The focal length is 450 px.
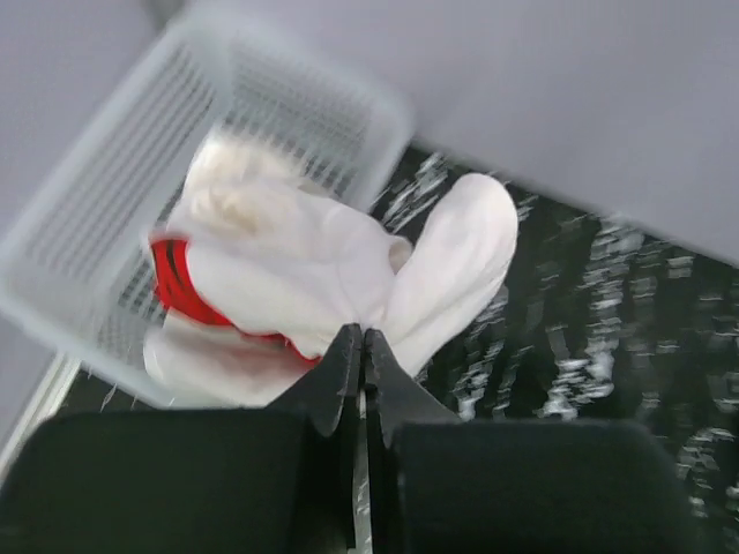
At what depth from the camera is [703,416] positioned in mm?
504

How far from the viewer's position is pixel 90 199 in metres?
0.432

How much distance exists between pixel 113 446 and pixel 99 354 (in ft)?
1.337

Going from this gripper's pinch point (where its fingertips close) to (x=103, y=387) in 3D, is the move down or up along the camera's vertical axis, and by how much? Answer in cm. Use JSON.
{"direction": "down", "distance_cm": 9.3}

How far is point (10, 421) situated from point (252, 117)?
419 millimetres

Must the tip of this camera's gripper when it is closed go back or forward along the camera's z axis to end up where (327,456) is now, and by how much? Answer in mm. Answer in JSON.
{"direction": "back", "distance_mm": 105}

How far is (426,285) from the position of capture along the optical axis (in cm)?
17.1

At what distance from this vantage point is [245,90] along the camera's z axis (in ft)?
1.669

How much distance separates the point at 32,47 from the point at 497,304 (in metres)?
0.491

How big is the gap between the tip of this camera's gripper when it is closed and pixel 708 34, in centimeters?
33.1

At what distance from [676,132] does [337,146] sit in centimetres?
33.4

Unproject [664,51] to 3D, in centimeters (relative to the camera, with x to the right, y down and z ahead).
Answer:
(21.2, -16.7, 32.2)

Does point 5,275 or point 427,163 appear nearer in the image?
point 5,275

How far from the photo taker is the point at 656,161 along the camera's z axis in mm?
432

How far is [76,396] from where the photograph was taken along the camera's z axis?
0.467 metres

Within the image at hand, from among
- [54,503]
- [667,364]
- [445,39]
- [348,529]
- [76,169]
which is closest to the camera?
[54,503]

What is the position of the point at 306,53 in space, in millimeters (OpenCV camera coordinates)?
(-66, -232, 455)

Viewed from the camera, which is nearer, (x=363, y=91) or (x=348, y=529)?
(x=348, y=529)

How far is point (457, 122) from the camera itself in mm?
483

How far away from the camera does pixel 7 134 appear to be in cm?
35.5

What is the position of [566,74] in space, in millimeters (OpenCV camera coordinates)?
(162, -172, 370)

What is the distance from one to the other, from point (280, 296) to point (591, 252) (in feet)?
1.556

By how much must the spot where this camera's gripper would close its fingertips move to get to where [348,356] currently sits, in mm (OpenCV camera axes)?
(-4, -1, -38)

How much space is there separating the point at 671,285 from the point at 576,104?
0.282 metres

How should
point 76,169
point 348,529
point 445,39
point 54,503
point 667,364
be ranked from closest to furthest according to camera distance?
point 54,503 < point 348,529 < point 445,39 < point 76,169 < point 667,364

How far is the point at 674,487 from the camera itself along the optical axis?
0.030m

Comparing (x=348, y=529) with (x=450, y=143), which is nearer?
(x=348, y=529)
